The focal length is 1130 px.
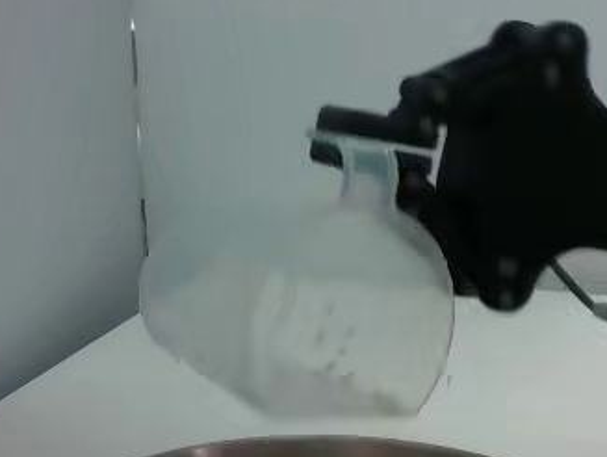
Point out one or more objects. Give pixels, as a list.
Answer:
- cup (303, 303)

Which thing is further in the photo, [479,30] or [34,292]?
[479,30]

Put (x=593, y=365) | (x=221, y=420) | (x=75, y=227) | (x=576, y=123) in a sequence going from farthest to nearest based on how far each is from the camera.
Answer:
(x=75, y=227) > (x=593, y=365) > (x=221, y=420) > (x=576, y=123)

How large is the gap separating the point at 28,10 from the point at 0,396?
0.255m

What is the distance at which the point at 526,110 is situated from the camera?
0.385 meters

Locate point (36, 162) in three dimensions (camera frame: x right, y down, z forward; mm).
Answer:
(-181, -45, 755)

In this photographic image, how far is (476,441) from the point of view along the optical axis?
0.620m

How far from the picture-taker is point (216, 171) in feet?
3.062

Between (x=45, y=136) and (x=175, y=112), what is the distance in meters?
0.176

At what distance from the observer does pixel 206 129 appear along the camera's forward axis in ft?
3.030

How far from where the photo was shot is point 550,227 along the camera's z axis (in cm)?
39.3

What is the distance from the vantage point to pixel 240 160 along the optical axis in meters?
0.925

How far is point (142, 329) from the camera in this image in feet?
2.633

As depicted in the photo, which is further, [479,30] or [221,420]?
[479,30]

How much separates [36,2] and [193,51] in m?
0.186

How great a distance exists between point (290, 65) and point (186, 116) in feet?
0.320

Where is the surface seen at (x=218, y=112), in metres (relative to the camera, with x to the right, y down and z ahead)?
(-0.069, -0.095, 0.918)

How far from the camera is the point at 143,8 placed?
905 mm
